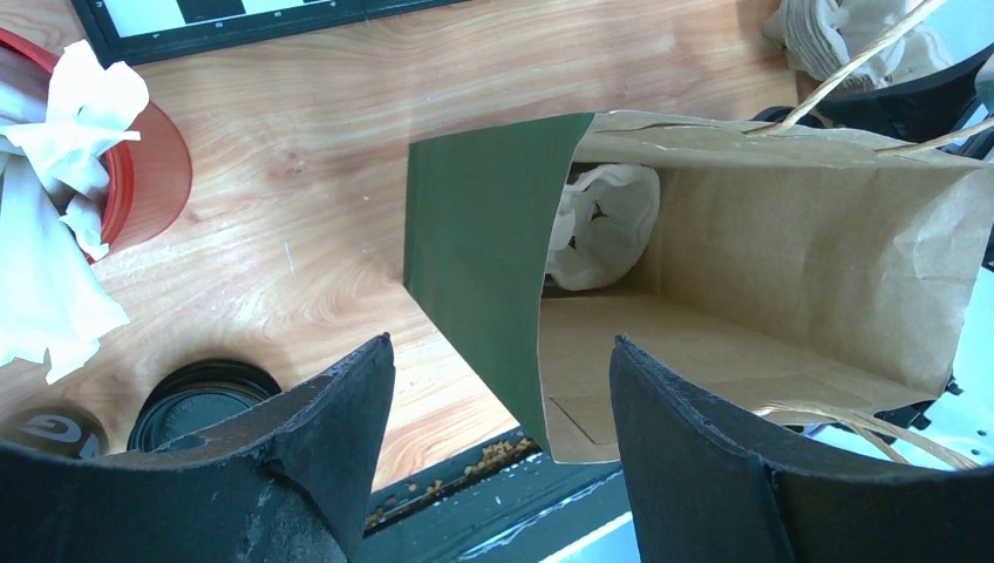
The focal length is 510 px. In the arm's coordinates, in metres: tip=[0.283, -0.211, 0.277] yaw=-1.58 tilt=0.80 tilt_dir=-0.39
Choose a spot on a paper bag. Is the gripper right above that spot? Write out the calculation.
Paper bag: pixel (791, 296)
Where the gripper would land: (379, 254)
Offset right in the image ~ 0.220 m
Offset up in the image ~ -0.011 m
Image right, in the arm's axes = (cos(yaw), sin(yaw)) = (cos(-1.58), sin(-1.58)) = (-0.009, -1.000)
Image up, in the arm's axes = (-sin(yaw), cos(yaw)) = (1.000, -0.009)
Move = offset right * image right + offset up * image up = 0.220 * (-0.009, -1.000) + (-0.011) * (1.000, -0.009) = (-0.013, -0.220) m
Target = tip + move = (0.283, -0.211) + (-0.013, -0.220) = (0.270, -0.431) m
Distance to move = sqrt((-0.013)**2 + (-0.220)**2) = 0.220 m
Lined up (within 0.02 m)? 0.220 >= 0.02, so no
